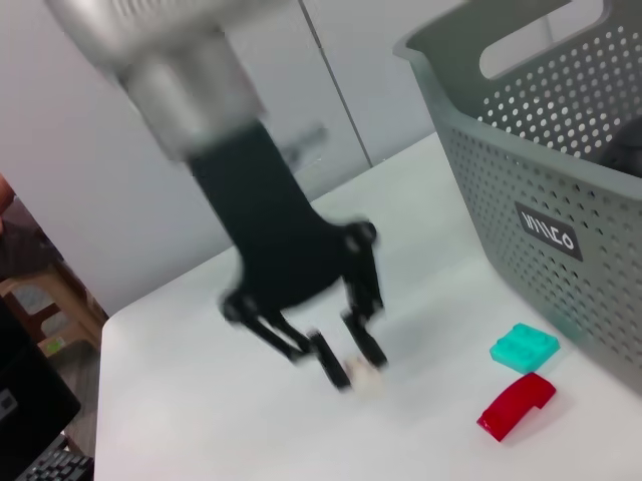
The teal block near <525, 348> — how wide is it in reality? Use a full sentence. The width of the teal block near <525, 348> is 3.2 cm.
